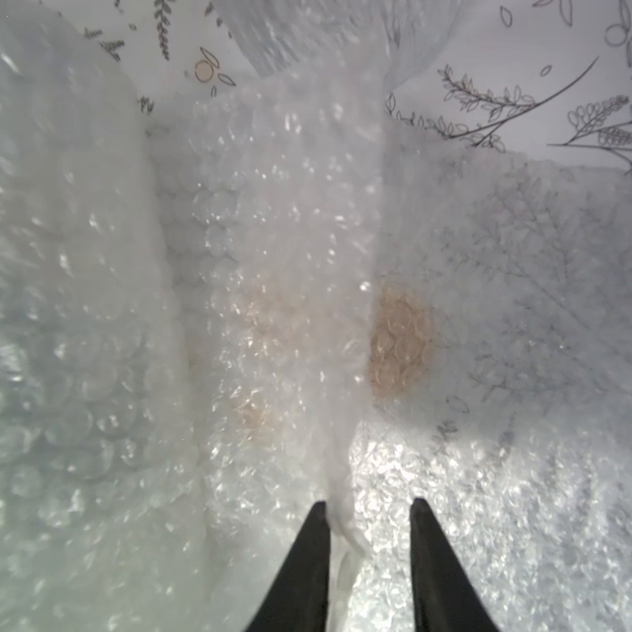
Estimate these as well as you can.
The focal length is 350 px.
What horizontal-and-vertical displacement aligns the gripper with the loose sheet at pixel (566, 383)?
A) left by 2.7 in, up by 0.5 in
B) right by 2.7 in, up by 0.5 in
B
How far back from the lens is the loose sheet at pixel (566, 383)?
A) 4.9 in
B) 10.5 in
A
